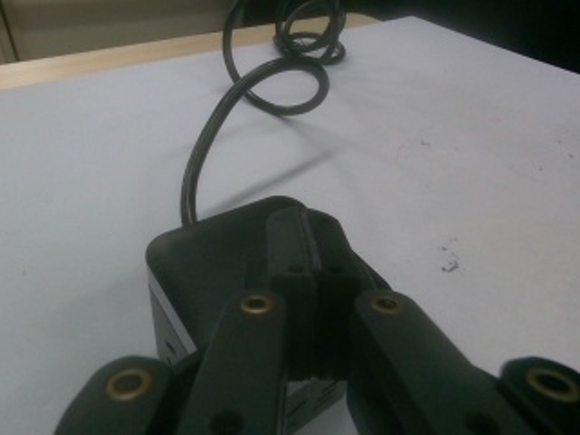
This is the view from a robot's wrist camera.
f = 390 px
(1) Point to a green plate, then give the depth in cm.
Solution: Can't see any green plate.
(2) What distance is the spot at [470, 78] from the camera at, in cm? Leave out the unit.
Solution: 43.5
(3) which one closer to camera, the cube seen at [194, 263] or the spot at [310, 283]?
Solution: spot at [310, 283]
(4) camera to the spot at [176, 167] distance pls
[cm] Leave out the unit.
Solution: 24.2
